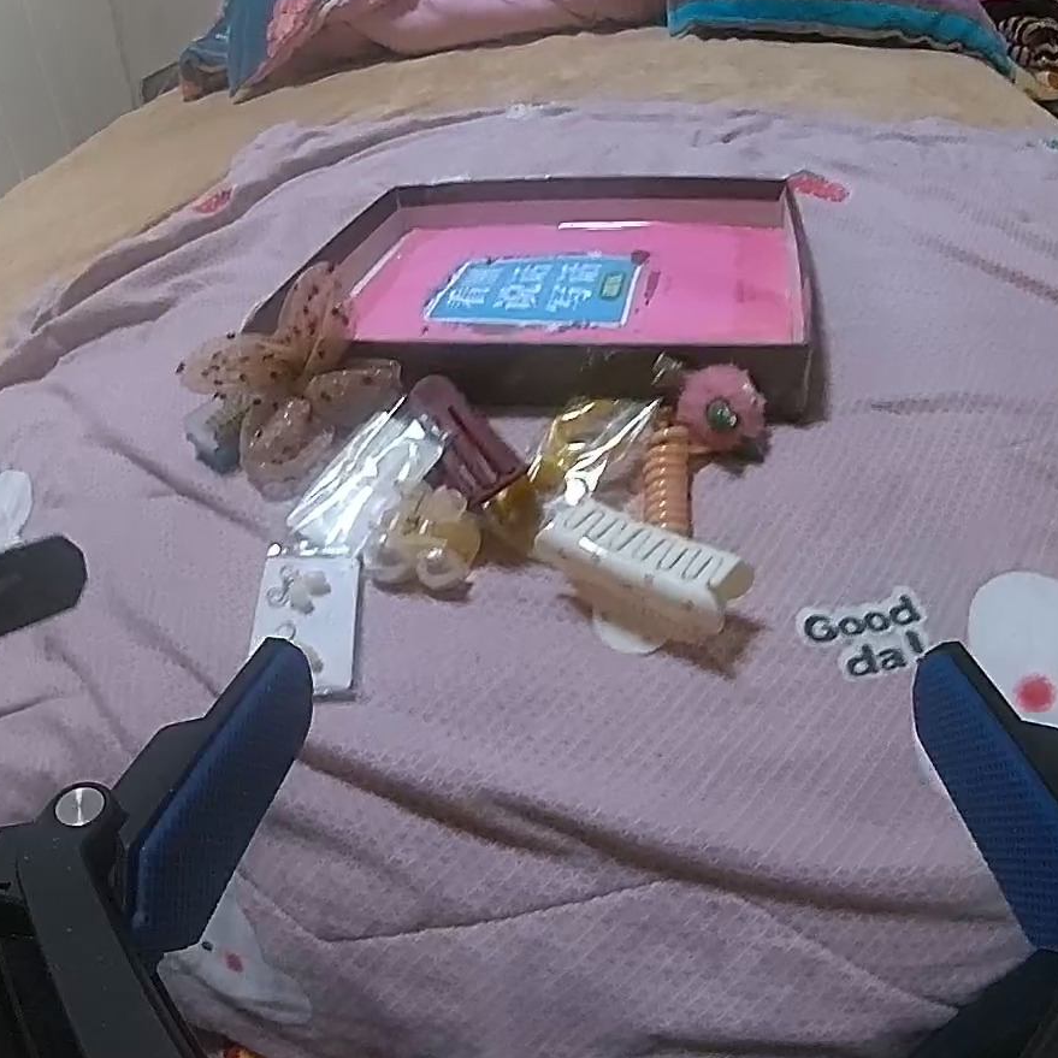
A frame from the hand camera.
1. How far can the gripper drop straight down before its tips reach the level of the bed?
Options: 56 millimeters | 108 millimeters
108 millimeters
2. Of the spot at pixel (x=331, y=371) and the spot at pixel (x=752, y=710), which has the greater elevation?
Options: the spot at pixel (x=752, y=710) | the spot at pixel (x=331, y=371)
the spot at pixel (x=331, y=371)
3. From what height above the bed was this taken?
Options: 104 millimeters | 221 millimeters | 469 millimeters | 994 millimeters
221 millimeters
